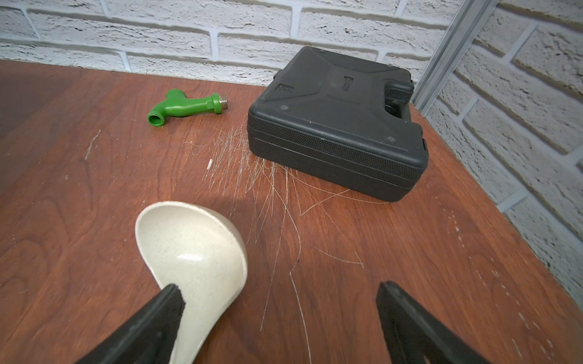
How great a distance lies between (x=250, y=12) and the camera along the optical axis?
343 mm

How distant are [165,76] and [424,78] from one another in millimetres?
500

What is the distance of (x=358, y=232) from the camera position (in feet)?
0.657

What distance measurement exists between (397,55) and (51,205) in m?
0.541

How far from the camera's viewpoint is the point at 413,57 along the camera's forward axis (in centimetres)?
39.8

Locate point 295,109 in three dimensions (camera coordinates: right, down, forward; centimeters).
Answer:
(1.4, -6.7, 21.2)

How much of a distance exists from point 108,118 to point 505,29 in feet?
1.892

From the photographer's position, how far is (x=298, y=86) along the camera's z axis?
245 mm

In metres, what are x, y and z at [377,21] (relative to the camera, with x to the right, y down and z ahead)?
(0.167, -0.256, 0.357)

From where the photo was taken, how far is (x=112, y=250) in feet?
0.554

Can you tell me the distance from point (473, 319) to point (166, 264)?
0.797 ft

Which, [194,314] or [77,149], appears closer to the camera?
[194,314]

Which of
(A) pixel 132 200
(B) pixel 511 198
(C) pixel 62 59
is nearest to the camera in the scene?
(A) pixel 132 200

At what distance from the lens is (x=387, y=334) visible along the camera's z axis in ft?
0.293

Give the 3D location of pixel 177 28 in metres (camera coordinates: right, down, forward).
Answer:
(-0.181, -0.243, 0.355)

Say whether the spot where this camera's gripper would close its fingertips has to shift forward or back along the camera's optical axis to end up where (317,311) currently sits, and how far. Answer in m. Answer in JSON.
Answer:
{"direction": "forward", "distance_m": 0.058}

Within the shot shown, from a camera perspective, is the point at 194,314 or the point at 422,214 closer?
the point at 194,314

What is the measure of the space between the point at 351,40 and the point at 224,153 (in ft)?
1.016

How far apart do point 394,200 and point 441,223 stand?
0.051 meters

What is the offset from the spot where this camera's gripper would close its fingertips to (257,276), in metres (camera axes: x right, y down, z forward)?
(-0.020, 0.023, 0.069)

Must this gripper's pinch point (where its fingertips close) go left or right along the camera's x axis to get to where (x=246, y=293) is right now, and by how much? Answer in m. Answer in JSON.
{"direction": "left", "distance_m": 0.028}

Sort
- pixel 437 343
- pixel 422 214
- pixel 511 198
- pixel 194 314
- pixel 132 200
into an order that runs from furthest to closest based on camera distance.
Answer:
pixel 511 198, pixel 422 214, pixel 132 200, pixel 194 314, pixel 437 343

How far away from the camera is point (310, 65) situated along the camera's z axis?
288 millimetres

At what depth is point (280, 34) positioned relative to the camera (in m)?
0.364

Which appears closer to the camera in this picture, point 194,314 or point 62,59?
point 194,314

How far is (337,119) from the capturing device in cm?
21.0

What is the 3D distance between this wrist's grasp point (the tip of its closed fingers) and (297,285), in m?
0.075
